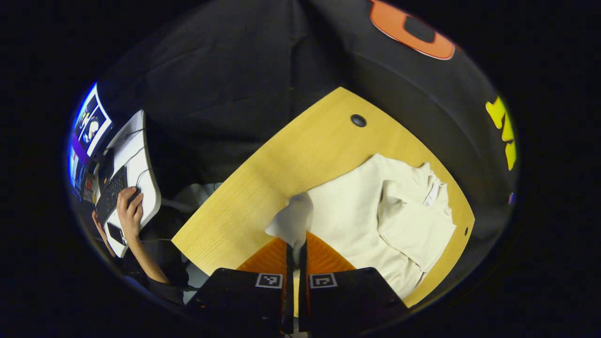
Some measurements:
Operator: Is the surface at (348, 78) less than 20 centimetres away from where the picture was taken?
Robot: no
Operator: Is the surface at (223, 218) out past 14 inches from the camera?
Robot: no
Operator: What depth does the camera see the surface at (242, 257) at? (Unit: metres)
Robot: That's 0.233 metres.
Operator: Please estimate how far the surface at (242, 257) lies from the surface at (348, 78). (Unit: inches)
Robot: I'd say 26.5 inches.
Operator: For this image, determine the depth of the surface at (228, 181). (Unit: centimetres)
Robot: Approximately 28.7 centimetres.
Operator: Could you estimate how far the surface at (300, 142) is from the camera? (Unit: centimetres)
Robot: Its depth is about 34.5 centimetres.
